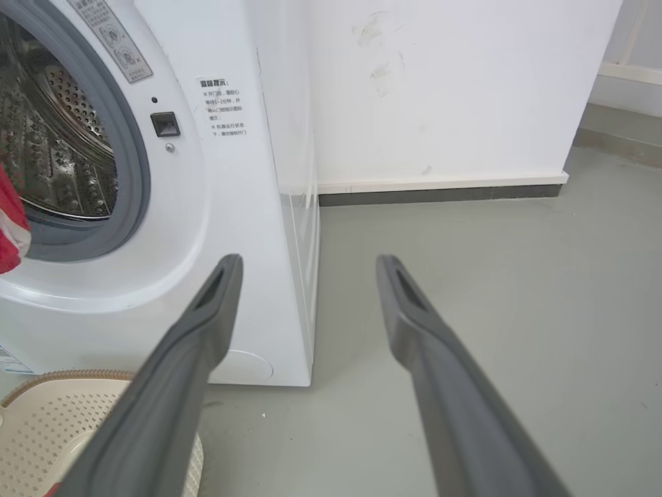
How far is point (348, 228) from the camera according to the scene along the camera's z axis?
95.4 centimetres

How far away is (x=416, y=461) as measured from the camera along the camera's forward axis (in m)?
0.509

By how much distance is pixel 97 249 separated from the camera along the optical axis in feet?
1.309

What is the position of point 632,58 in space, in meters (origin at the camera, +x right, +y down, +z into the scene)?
(0.968, -0.611, 1.102)

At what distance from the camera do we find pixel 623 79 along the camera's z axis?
116.5cm

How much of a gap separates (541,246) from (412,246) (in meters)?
0.301

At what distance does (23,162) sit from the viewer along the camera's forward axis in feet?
1.749

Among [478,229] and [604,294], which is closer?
[604,294]

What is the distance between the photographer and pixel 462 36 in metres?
0.749

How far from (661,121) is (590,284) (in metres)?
0.875

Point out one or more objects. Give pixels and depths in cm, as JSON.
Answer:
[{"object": "white wall", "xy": [451, 83], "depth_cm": 81.0}]

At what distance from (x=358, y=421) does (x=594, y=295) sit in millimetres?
555

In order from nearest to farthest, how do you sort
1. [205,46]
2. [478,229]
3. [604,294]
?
[205,46], [604,294], [478,229]

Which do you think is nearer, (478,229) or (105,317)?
(105,317)

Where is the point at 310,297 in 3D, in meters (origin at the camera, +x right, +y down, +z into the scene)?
(-0.037, 0.087, 0.600)

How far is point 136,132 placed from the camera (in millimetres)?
304

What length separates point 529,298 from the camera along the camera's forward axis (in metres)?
0.727

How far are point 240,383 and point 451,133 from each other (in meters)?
0.766
